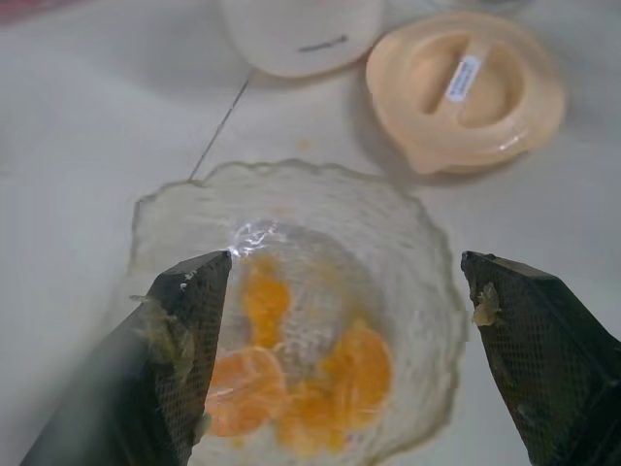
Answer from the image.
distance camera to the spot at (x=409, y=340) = 23.8 centimeters
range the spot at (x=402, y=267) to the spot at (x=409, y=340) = 4.6 centimeters
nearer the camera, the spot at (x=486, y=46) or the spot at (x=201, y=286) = the spot at (x=201, y=286)
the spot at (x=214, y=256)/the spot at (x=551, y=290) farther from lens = the spot at (x=214, y=256)
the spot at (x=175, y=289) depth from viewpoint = 7.0 centimeters
